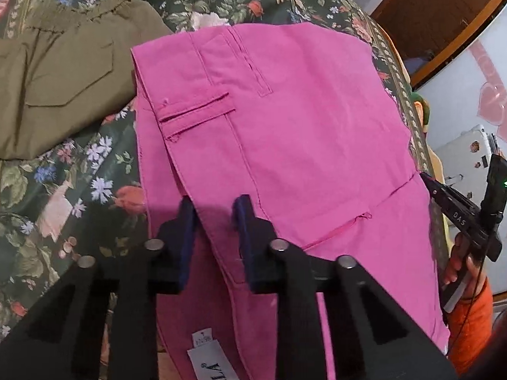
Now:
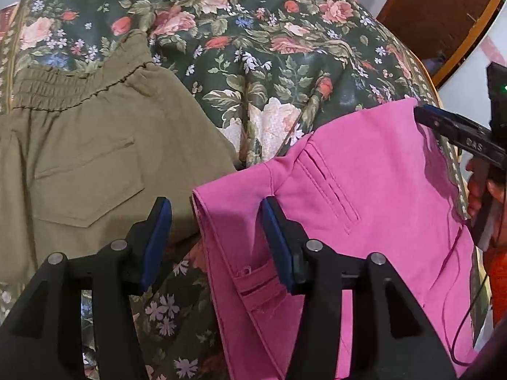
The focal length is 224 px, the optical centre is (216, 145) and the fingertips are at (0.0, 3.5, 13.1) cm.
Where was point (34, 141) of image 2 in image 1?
[37, 53]
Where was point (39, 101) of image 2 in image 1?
[47, 25]
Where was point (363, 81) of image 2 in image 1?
[301, 20]
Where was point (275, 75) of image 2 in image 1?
[218, 1]
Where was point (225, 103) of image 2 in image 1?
[180, 19]
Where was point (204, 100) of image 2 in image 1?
[167, 19]
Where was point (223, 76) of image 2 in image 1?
[183, 5]
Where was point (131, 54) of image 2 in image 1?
out of view
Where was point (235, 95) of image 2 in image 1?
[188, 14]
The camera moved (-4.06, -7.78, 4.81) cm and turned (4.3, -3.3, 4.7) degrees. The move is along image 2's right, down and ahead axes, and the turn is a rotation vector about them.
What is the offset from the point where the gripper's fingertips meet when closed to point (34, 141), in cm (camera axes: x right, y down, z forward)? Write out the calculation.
Match in image 1: (37, 53)
Lens distortion: too large to triangulate
Depth ≈ 16.4 cm
Right of the camera ≈ -17.7 cm
Down from the camera ≈ -0.4 cm
From the fingertips = (right, down, depth) - fingertips = (-17.7, -0.4, 16.4) - (0.0, 3.5, 13.1) = (-17.7, -3.9, 3.3) cm
Is that point where the fingertips would close? no
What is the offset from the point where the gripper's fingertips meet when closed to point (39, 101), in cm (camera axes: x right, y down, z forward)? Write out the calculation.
Match in image 1: (47, 25)
Lens distortion: too large to triangulate
Depth ≈ 17.1 cm
Right of the camera ≈ -17.9 cm
Down from the camera ≈ -4.5 cm
From the fingertips = (right, down, depth) - fingertips = (-17.9, -4.5, 17.1) - (0.0, 3.5, 13.1) = (-17.9, -8.0, 4.0) cm
Is that point where the fingertips would close? no
